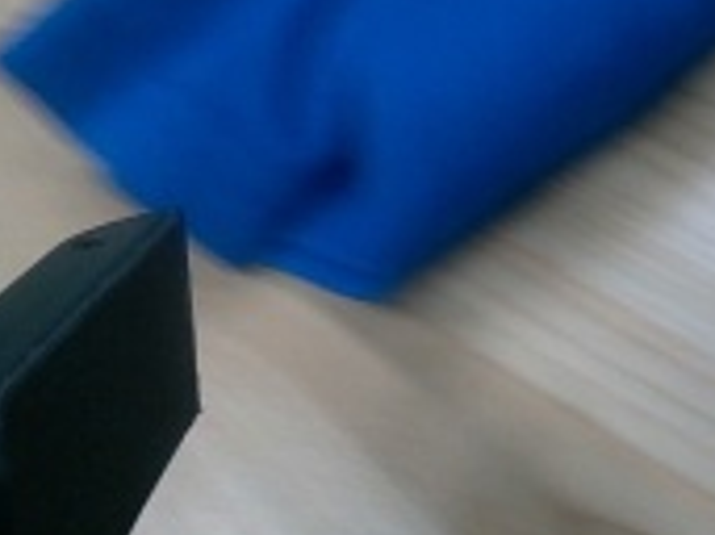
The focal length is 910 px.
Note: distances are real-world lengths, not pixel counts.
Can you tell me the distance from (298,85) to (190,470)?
0.064 m

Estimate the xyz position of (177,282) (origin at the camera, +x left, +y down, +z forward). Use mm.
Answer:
(18, 1, 96)

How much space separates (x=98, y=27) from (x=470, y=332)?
0.309ft

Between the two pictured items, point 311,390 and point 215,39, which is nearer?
point 311,390

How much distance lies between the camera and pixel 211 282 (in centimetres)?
16.2

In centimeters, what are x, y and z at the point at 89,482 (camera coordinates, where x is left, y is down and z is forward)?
(2.2, 1.8, 7.9)

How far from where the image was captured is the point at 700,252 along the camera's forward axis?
0.125 meters

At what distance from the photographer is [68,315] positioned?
7.7 cm

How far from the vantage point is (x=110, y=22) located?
17.5 centimetres

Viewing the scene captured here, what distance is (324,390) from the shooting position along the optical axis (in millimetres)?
142

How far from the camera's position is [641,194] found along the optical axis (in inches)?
5.23

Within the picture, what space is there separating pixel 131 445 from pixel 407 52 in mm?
76

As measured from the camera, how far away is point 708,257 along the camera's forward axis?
0.124 meters

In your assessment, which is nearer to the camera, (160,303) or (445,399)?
(160,303)

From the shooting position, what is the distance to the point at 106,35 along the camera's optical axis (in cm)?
17.5

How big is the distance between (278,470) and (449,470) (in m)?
0.028

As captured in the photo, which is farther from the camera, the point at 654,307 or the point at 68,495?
the point at 654,307

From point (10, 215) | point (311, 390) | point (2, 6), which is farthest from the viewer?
point (2, 6)

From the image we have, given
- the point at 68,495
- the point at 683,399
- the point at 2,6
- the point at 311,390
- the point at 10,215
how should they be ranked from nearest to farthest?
the point at 68,495
the point at 683,399
the point at 311,390
the point at 10,215
the point at 2,6

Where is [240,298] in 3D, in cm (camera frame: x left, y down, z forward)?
(1.9, 0.5, 15.8)

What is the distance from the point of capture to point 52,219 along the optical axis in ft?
0.620

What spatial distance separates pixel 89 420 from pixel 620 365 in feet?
0.240

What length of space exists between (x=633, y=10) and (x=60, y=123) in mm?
106
